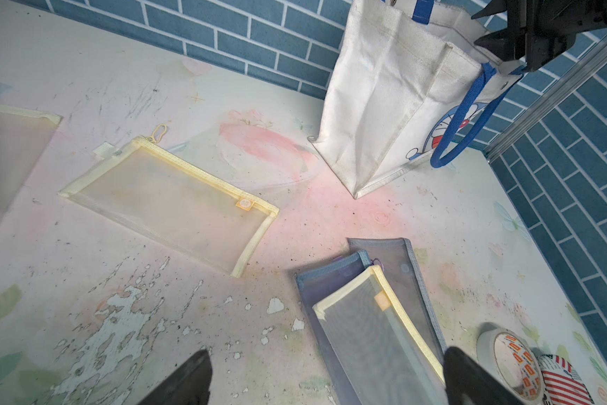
d(the tape roll seen at (486, 343), the lone yellow pouch seen at (168, 200)) (cm): 48.7
breadth of the lone yellow pouch seen at (168, 200) (cm): 11.6
